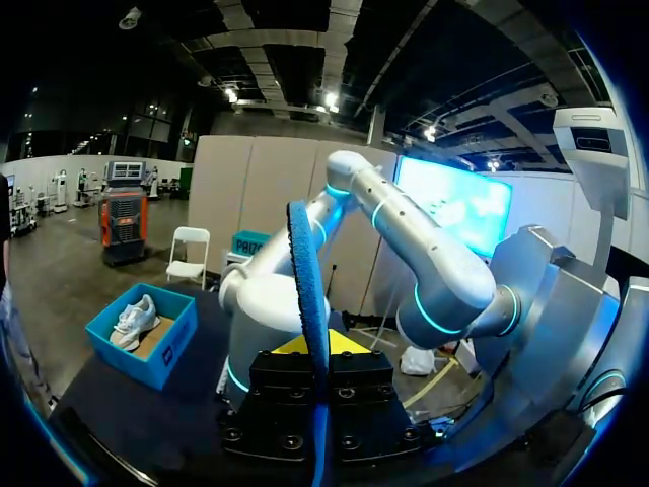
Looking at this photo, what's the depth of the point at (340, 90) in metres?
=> about 4.4 m
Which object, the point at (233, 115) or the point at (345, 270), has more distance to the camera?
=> the point at (233, 115)
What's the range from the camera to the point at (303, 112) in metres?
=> about 5.8 m
